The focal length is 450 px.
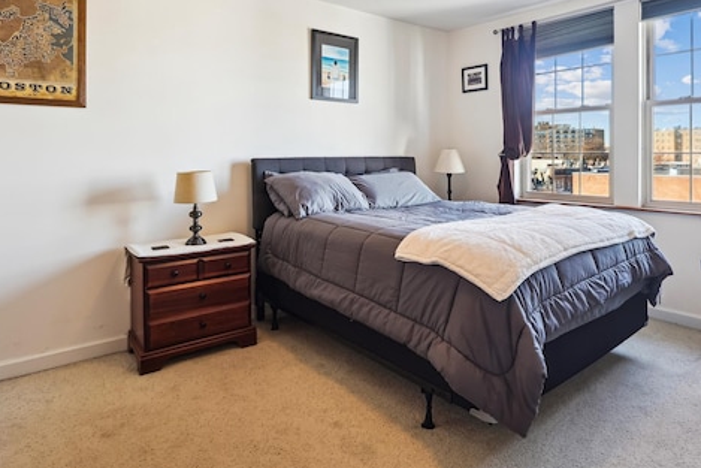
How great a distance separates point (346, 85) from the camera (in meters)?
3.86

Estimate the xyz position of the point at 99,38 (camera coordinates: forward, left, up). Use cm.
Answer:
(275, 150, 118)

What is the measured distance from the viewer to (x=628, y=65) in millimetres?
3240

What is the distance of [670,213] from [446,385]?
7.92ft

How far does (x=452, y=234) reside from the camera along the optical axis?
196cm

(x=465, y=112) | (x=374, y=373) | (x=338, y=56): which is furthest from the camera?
(x=465, y=112)

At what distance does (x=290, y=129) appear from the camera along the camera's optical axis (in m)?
3.61

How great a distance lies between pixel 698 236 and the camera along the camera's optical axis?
9.89 feet

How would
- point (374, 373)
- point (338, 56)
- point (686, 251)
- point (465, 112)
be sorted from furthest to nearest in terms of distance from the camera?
point (465, 112)
point (338, 56)
point (686, 251)
point (374, 373)

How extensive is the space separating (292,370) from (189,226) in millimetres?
1252

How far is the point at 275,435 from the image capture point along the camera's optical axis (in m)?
2.01

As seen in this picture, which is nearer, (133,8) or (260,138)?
(133,8)

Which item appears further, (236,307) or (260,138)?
(260,138)

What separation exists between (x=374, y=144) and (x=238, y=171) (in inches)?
53.4

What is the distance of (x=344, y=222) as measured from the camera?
8.69 feet

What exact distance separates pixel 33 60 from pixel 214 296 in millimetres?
1658

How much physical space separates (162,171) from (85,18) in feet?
3.18

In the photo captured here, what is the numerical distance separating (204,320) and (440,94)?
126 inches

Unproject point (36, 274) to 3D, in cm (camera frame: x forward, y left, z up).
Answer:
(271, 178, -22)

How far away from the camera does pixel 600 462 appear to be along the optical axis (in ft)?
5.71

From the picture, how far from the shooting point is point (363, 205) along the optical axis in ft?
10.8

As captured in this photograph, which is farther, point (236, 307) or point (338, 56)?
point (338, 56)

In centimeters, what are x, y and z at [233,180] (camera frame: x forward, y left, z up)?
(336, 85, 40)
